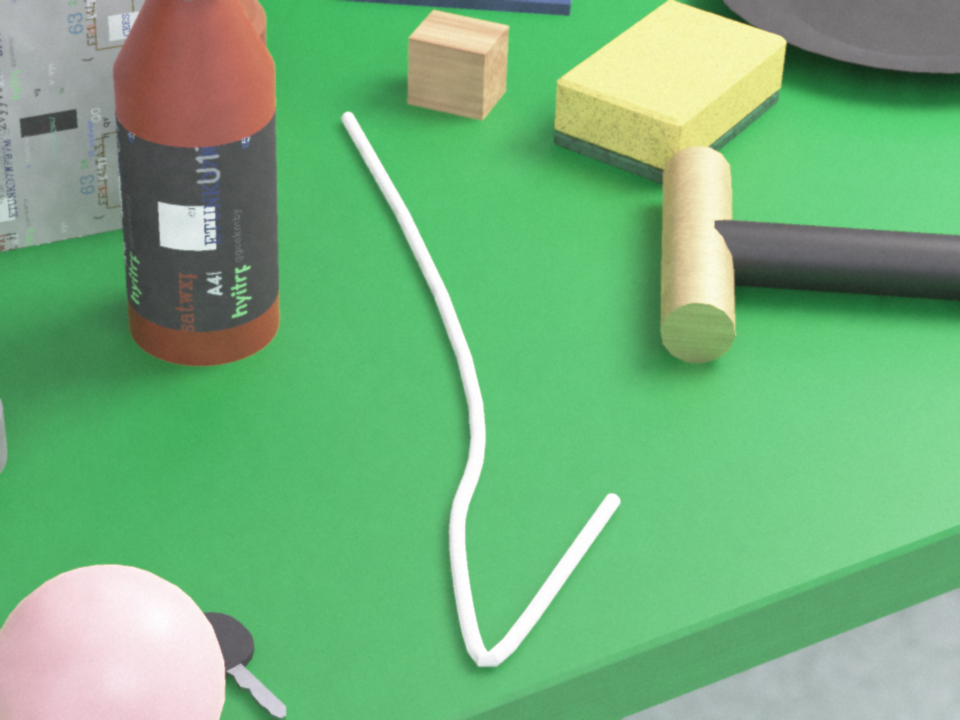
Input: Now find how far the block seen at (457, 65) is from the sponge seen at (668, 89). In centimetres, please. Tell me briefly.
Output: approx 9 cm
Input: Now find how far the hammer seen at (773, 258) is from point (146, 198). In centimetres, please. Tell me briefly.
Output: approx 24 cm
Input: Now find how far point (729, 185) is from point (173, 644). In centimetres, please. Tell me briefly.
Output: approx 36 cm
